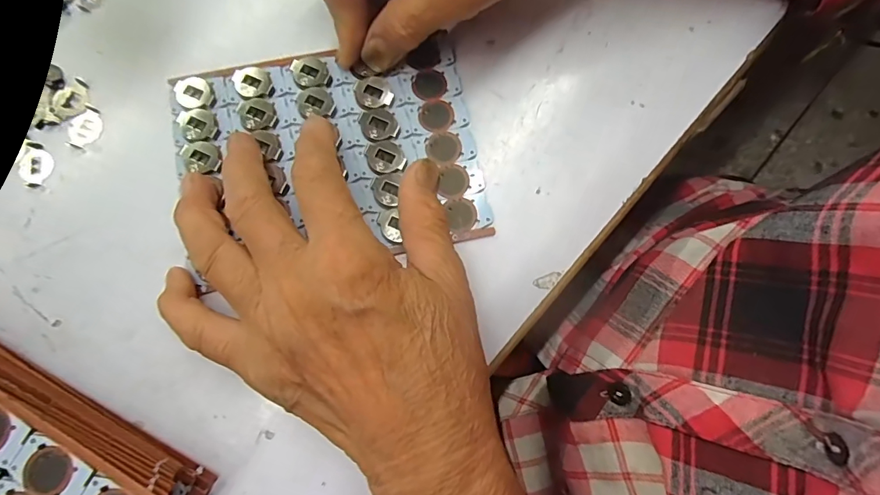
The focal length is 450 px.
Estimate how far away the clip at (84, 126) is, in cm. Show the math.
Opposite edges: (68, 143), (100, 114)
Real span ≈ 2.2 cm
Span in pixels = sqrt((100 - 68)^2 + (143 - 114)^2) = 43 px
Distance from the camera = focal length * real span / span in pixels = 450 * 2.2 / 43 = 23.0 cm
